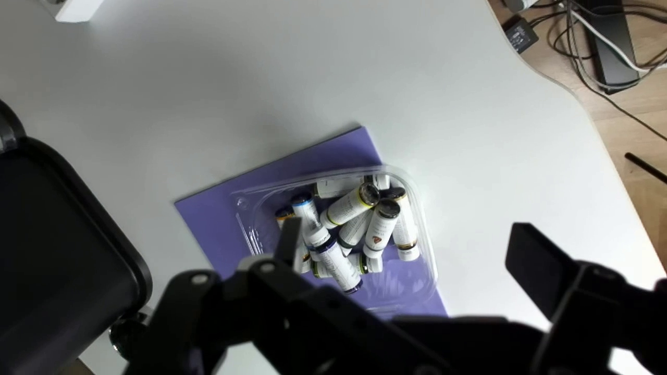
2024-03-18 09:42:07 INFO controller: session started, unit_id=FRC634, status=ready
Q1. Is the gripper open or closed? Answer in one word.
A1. Open

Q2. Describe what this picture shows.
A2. A robot gripper is above a white table where a clear tray of small, mostly white bottles or tubes sits on a purple sheet, with a black object to the left and cables on the floor at the upper right.

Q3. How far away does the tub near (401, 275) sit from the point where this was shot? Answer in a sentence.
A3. The tub near (401, 275) sits about 432 mm away.

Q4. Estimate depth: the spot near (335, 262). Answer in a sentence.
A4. I'd say 397 mm.

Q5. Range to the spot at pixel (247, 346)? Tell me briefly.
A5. Close to 543 mm.

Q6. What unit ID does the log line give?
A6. FRC634

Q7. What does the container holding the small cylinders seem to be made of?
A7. Clear plastic

